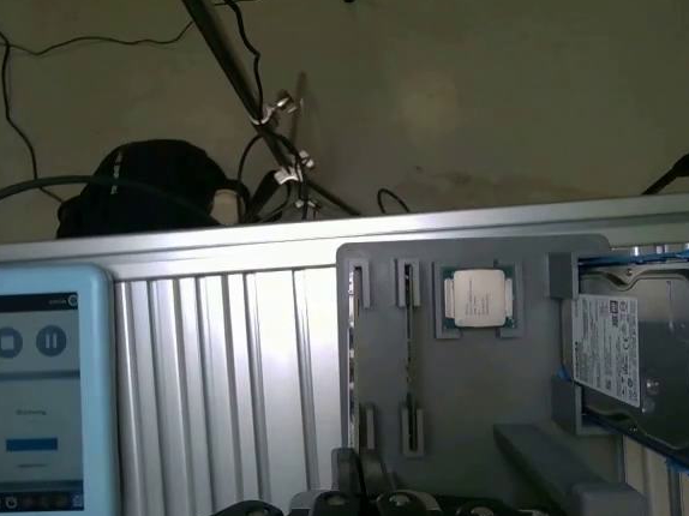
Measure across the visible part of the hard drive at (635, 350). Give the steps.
Actual size ≈ 10.1 cm
Endpoints: (635, 264), (635, 438)
Size in the image = 438 - 264 = 174 px
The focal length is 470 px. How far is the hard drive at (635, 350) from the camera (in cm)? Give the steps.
Depth = focal length × actual size / size in the image = 470 × 10.1 / 174 = 27.3 cm
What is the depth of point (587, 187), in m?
1.189
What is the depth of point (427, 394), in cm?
36.2
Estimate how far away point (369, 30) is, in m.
1.228
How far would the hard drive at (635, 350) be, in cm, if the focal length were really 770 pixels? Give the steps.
Depth = focal length × actual size / size in the image = 770 × 10.1 / 174 = 44.7 cm
